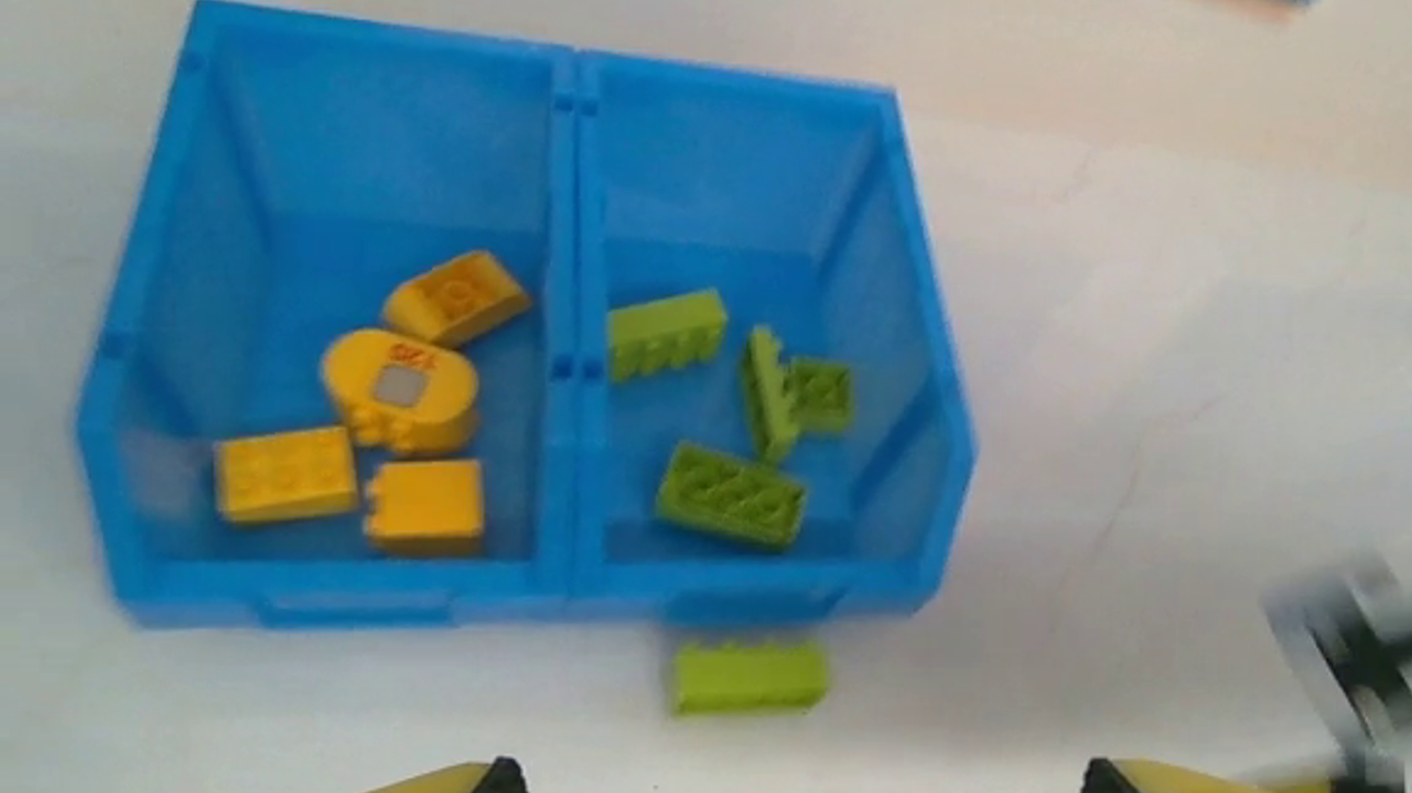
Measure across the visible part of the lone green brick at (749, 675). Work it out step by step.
Actual size: about 6.6 cm
Edge pixels: (669, 681), (828, 671)
Size in the image = sqrt((828 - 669)^2 + (681 - 671)^2) = 159 px
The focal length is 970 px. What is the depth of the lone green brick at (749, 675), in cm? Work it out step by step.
Depth = focal length * actual size / size in the image = 970 * 6.6 / 159 = 40.3 cm
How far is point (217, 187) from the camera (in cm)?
38.7
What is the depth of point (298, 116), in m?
0.425
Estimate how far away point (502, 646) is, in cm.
40.2
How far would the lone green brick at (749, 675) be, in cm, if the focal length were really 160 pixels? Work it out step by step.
Depth = focal length * actual size / size in the image = 160 * 6.6 / 159 = 6.6 cm
